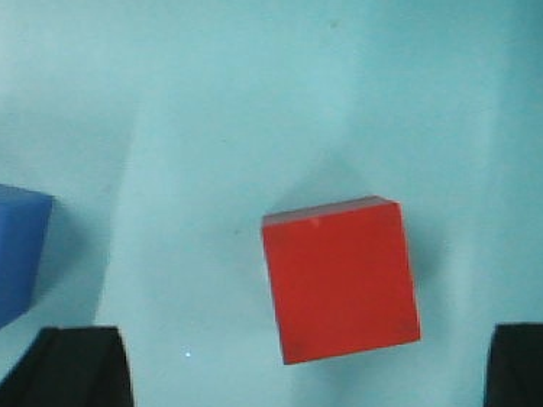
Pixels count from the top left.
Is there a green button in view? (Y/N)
N
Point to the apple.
I don't see the apple anywhere in the frame.
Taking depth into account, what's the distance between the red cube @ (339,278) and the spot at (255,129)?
5.6 cm
